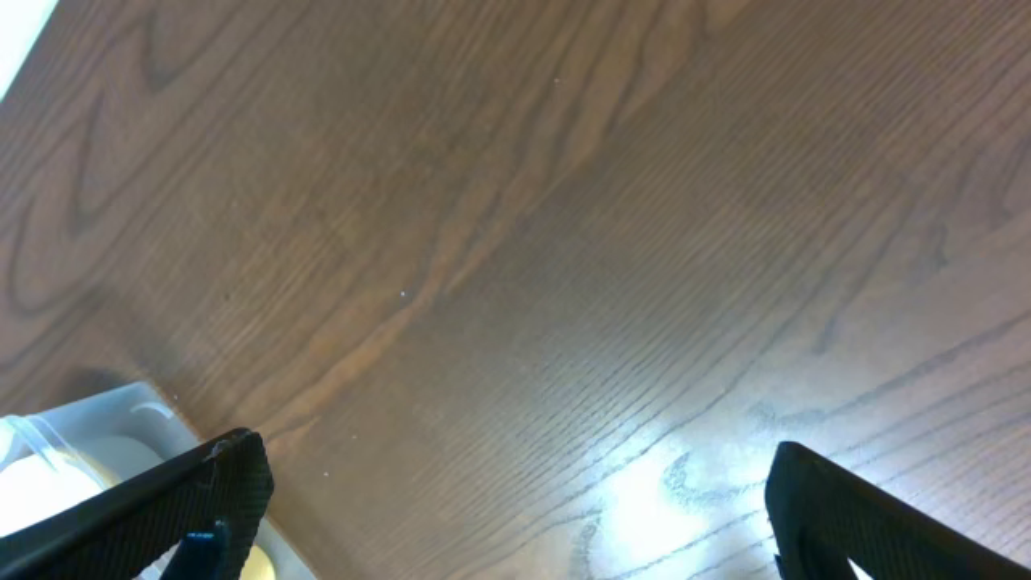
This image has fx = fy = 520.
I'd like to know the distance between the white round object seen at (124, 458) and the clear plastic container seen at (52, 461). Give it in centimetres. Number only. 4.6
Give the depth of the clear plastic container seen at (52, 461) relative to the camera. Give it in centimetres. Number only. 33.3
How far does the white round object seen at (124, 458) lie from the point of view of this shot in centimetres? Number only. 37.6
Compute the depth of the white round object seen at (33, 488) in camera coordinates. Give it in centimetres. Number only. 37.2
